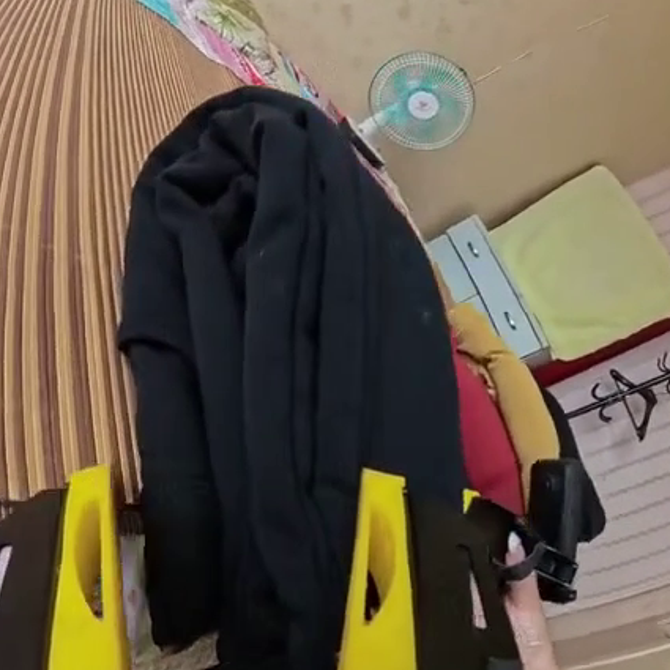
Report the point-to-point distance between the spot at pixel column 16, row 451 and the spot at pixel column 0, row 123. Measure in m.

0.24 m

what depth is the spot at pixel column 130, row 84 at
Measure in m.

0.42 m

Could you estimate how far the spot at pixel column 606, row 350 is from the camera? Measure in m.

2.64 m

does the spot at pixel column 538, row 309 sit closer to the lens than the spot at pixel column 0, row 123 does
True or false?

false

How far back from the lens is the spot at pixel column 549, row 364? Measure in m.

2.74 m

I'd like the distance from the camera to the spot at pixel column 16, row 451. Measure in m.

0.14 m

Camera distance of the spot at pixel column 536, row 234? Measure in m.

2.77 m

